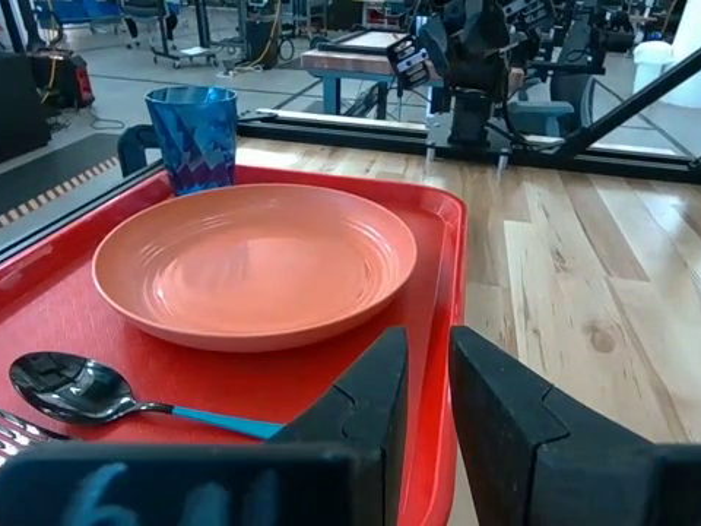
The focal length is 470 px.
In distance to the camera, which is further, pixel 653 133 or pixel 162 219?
pixel 653 133

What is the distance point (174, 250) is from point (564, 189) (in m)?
0.488

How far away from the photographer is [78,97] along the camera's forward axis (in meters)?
4.046

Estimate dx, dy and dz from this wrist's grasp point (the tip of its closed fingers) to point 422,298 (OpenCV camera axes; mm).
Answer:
(41, 10, 280)

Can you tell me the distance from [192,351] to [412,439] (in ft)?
0.534

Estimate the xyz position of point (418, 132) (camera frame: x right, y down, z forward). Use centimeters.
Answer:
(11.2, -21.2, 76.2)

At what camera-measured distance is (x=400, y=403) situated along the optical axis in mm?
76

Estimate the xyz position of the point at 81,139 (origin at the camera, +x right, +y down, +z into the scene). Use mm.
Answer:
(-1900, -875, 3512)

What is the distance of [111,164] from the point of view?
309.8 cm

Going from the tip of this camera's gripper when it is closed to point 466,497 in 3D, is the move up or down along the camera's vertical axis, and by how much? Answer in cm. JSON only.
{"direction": "down", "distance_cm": 10.0}

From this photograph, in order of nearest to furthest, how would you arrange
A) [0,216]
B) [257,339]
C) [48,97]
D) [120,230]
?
[257,339] < [120,230] < [0,216] < [48,97]

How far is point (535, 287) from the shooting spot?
0.408 meters

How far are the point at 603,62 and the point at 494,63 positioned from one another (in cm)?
117.5

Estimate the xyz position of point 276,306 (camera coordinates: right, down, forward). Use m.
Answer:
(-0.056, 0.033, 0.371)

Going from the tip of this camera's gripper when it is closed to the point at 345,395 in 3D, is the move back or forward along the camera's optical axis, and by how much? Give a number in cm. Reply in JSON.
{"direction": "back", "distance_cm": 3.7}

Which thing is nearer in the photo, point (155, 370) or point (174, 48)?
point (155, 370)

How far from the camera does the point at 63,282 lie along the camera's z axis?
1.317ft

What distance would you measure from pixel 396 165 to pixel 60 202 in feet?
8.134

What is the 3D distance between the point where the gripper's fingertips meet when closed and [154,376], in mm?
254

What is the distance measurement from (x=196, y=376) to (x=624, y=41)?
5.356 ft

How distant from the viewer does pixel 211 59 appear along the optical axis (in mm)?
5527

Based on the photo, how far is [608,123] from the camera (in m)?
0.642

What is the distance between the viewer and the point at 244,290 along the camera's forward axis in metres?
0.389

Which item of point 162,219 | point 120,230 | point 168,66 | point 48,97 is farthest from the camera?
point 168,66

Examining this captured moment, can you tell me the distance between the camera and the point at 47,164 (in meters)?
3.069

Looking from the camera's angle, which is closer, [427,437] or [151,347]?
[427,437]

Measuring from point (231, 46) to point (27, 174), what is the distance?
3253mm
